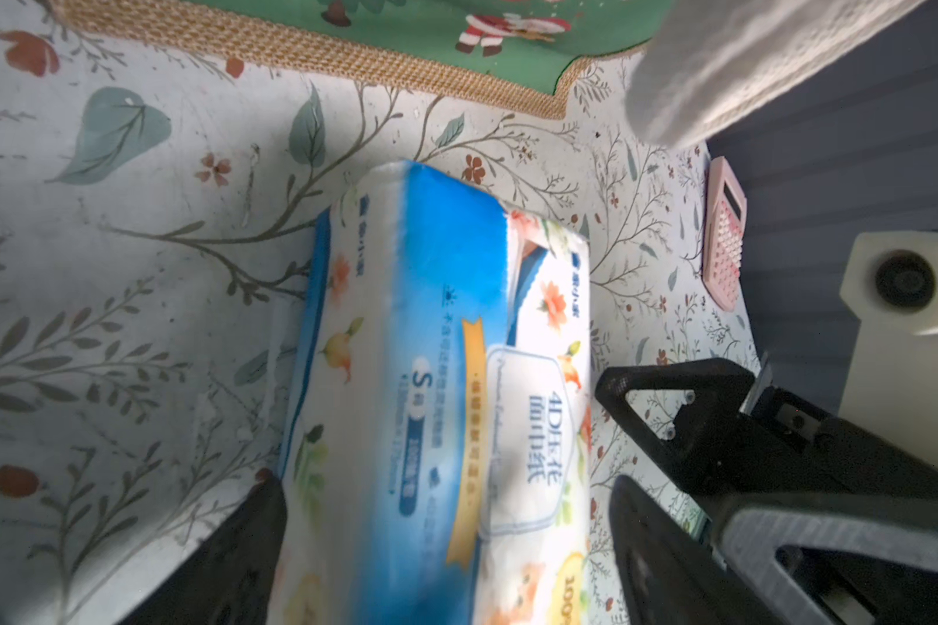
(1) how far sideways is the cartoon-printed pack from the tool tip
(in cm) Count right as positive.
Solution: -0.2
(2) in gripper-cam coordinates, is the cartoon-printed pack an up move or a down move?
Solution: up
